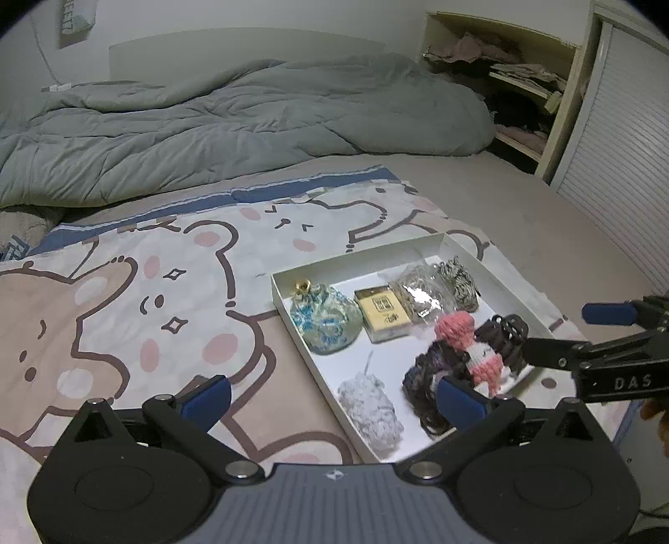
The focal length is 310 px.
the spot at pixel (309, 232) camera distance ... 21.9 in
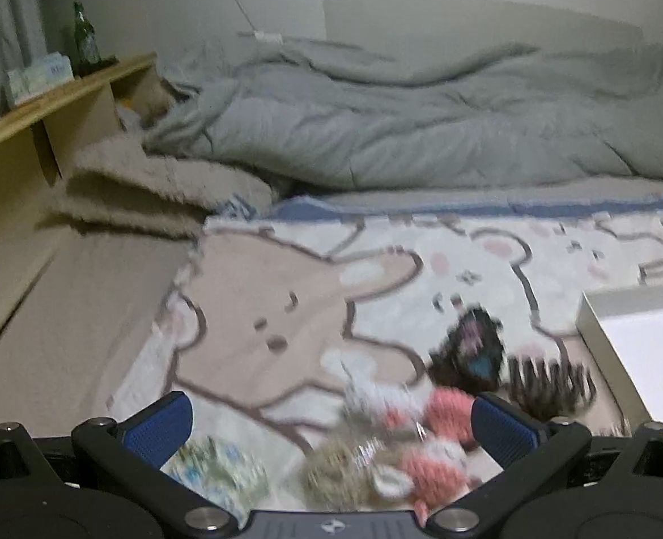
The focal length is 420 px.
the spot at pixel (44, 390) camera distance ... 18.3 in
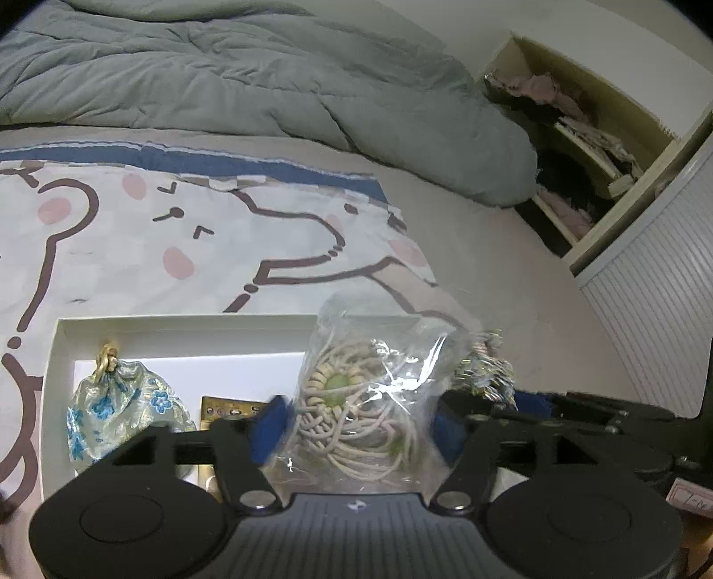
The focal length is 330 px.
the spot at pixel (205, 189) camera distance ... 14.1 in
